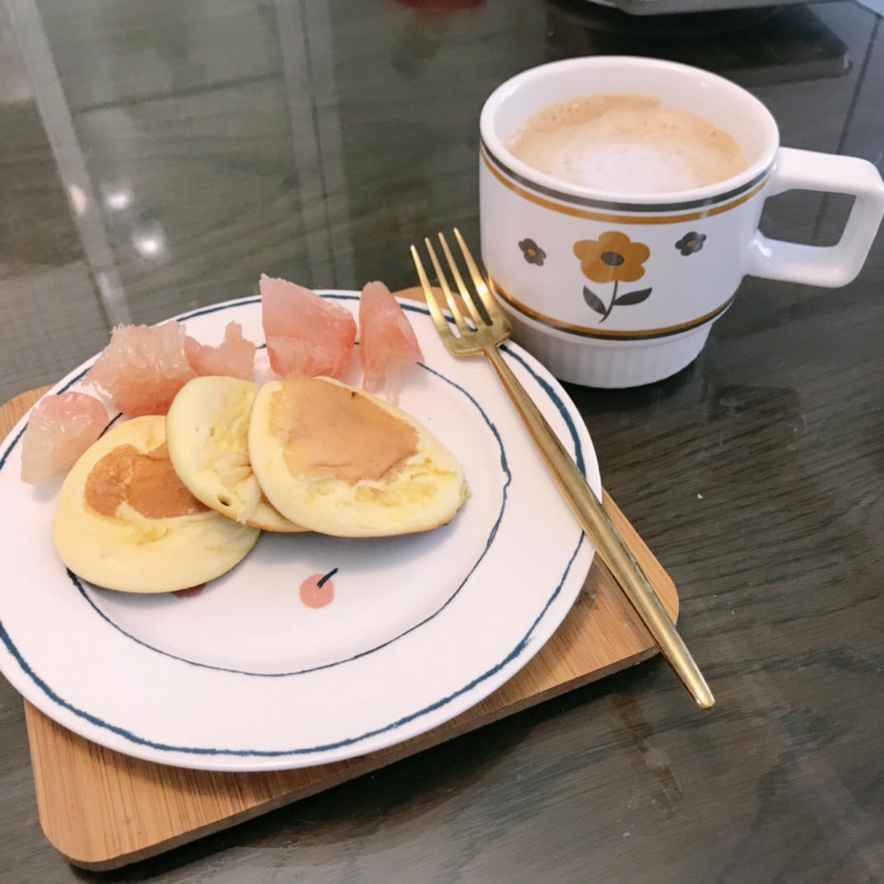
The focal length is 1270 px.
> How far apart, point to point, are the fork tine seen at (447, 290) and the pink pomelo segment seen at (384, 341)? No need to be exact. Write numbers in words.
Four centimetres
